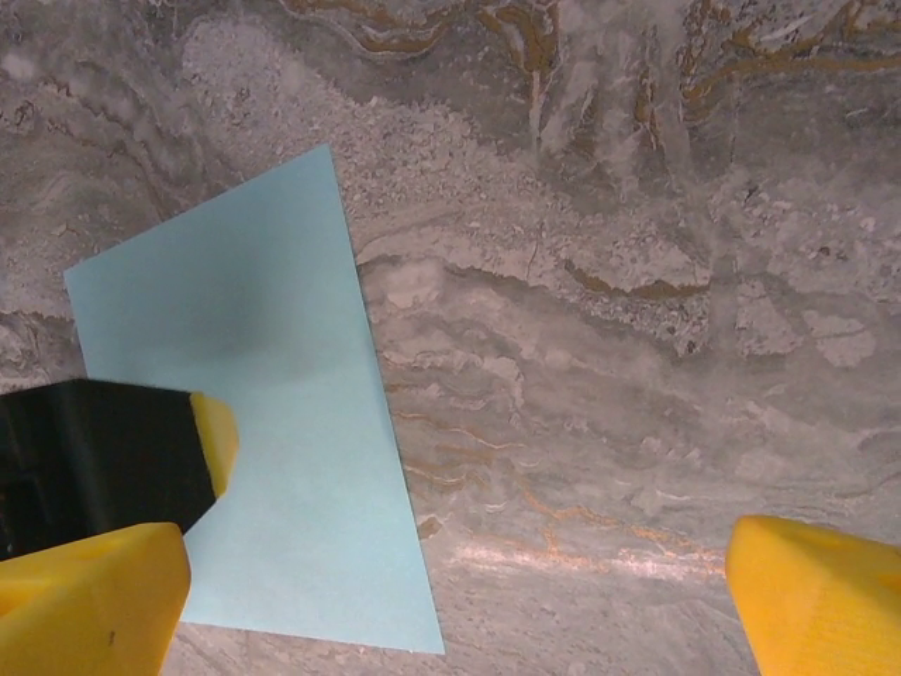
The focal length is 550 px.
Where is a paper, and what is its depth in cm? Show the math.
Position in the image: (232, 303)
Opposite edges: (196, 209), (294, 634)
Size in the image = sqrt((294 - 196)**2 + (634 - 209)**2) = 436 px
Physical size ~ 19.5 cm
Depth = focal length * physical size / size in the image = 550 * 19.5 / 436 = 24.6 cm
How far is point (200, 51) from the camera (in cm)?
22.7
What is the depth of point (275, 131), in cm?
21.3
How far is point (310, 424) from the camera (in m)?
0.225
